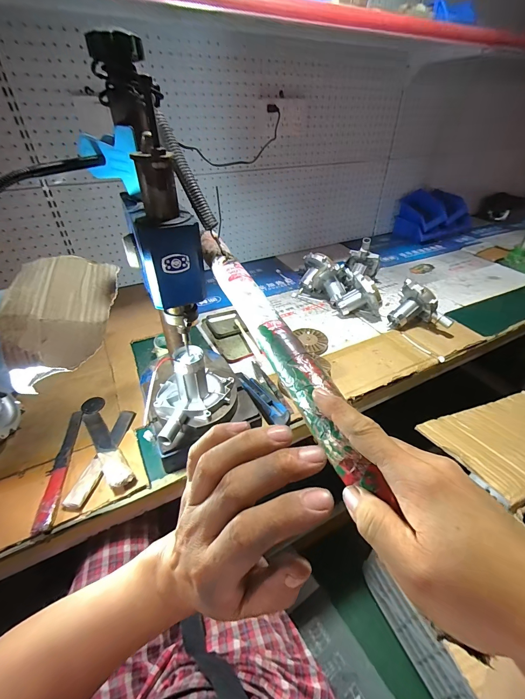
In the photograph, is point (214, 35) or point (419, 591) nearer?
point (419, 591)

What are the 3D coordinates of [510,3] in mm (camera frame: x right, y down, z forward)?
(989, -1380, 1216)

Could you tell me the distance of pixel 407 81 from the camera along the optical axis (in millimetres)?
1049

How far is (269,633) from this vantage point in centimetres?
45.2

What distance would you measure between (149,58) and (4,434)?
897mm

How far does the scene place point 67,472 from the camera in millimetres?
507

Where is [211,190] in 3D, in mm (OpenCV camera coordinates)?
(-164, -512, 980)

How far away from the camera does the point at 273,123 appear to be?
3.031 feet

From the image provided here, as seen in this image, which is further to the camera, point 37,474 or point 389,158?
point 389,158

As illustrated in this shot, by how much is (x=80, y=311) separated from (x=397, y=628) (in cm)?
107.9

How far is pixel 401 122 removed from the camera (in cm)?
113.6

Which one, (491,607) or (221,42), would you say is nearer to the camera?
(491,607)

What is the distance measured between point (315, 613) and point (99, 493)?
2.621 feet

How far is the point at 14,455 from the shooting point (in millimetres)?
538

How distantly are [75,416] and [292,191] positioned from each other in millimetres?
1005

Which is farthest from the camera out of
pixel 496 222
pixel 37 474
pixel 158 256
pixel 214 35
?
pixel 496 222

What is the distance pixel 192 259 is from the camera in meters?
0.37

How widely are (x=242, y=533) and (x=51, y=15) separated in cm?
103.3

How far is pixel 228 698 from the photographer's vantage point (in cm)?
34.0

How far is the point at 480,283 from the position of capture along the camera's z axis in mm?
1019

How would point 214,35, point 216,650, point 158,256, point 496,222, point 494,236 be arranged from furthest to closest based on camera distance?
point 496,222 > point 494,236 > point 214,35 > point 216,650 > point 158,256

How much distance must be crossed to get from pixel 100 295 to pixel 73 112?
750 mm

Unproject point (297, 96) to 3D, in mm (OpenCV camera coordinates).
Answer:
(109, -780, 940)
